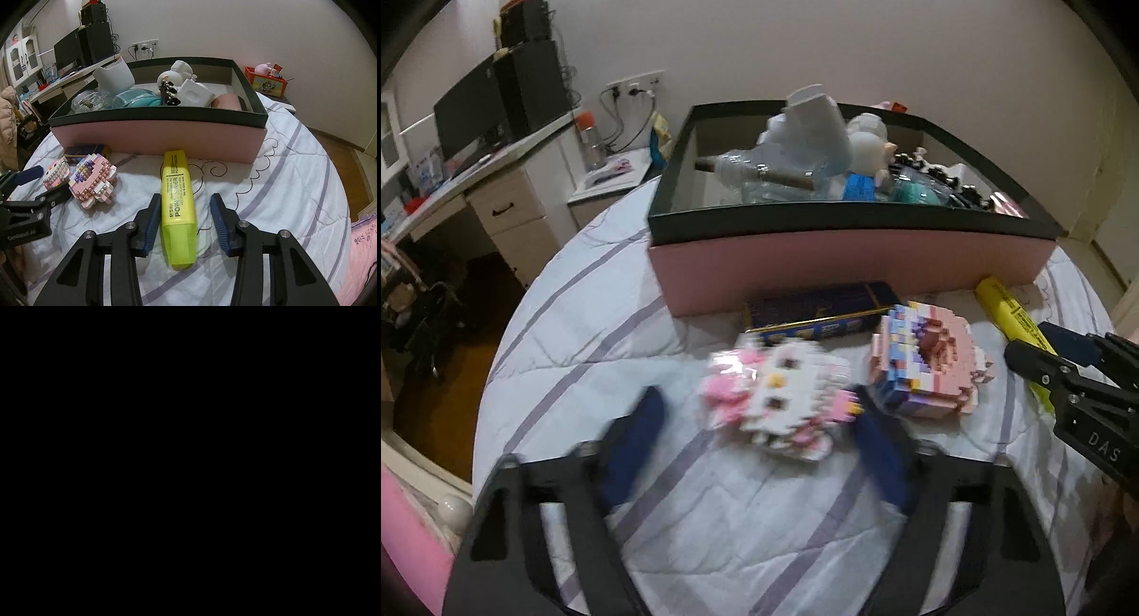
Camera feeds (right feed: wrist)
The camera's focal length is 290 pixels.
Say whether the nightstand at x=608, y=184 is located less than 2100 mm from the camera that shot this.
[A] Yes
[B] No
A
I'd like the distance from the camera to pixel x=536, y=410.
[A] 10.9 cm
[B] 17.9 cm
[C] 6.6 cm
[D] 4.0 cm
A
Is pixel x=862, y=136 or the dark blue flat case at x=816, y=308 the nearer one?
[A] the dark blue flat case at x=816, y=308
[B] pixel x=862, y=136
A
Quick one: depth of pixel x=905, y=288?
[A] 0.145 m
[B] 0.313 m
A
